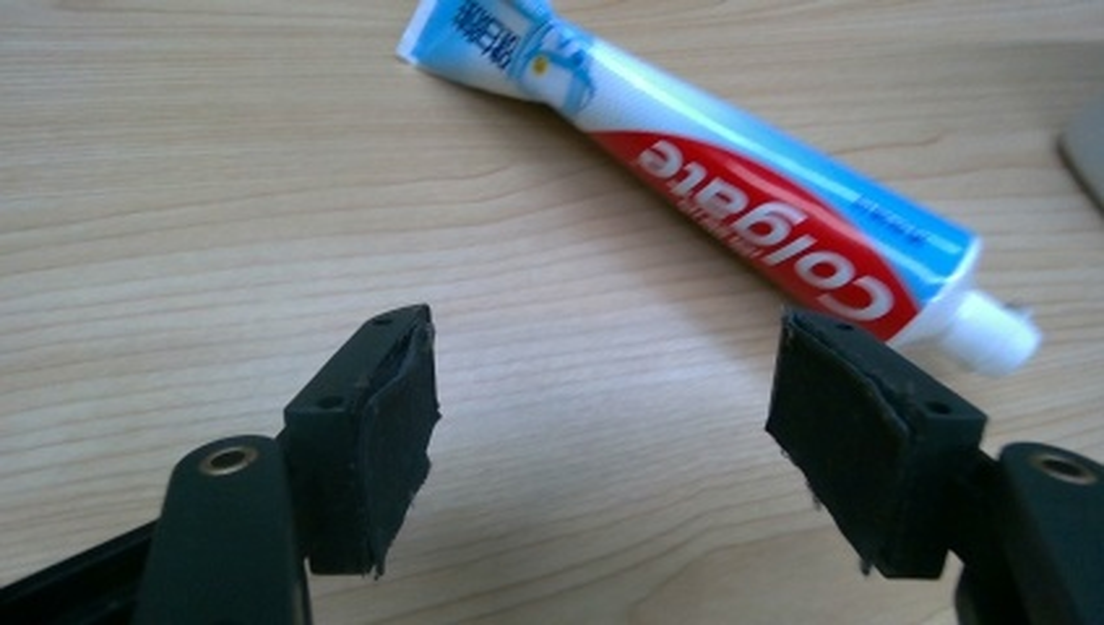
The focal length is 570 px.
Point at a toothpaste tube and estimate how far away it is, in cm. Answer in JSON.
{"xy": [863, 256], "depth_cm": 13.1}
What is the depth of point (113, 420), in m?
0.133
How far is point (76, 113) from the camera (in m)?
0.178
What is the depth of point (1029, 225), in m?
0.186
